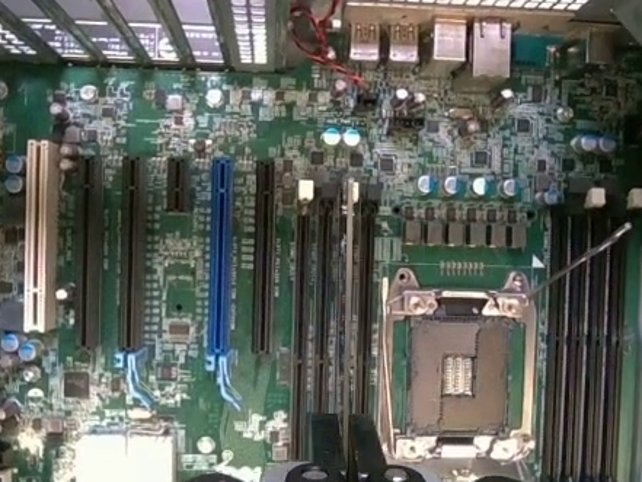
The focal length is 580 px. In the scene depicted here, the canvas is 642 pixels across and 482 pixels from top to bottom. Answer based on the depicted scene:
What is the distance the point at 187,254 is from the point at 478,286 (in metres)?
0.141

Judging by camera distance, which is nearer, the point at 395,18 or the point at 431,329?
the point at 395,18

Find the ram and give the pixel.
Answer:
[347, 310]

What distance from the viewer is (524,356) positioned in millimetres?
282

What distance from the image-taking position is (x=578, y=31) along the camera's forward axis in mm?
265

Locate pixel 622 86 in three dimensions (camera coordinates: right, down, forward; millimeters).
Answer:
(149, -77, 290)

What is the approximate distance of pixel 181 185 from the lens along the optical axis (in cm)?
26.1

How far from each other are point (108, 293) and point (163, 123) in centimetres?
8.5

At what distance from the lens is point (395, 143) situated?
27.9cm

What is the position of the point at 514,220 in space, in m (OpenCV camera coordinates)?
(0.094, -0.010, 0.283)

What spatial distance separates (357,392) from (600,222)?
14.4 cm

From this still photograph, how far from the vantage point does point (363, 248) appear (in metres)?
0.274

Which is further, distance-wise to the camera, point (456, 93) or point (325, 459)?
point (456, 93)

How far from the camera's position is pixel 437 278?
0.918 ft

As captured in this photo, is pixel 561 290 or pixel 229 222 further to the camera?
pixel 561 290

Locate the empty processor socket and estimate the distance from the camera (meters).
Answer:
[456, 373], 0.279 meters

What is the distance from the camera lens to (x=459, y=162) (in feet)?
0.924

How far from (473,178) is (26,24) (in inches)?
8.09

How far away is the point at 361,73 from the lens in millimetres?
277
